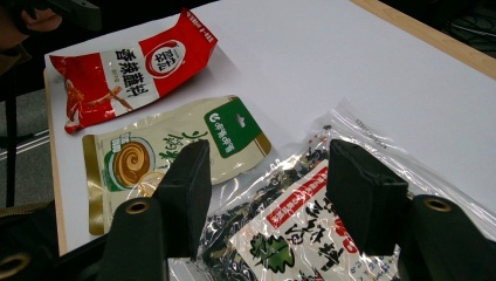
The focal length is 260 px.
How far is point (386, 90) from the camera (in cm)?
31.7
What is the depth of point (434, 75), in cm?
32.8
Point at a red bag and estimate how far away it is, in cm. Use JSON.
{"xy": [117, 79], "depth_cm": 34.7}
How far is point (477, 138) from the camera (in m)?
0.268
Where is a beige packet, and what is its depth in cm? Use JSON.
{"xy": [131, 153], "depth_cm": 26.4}
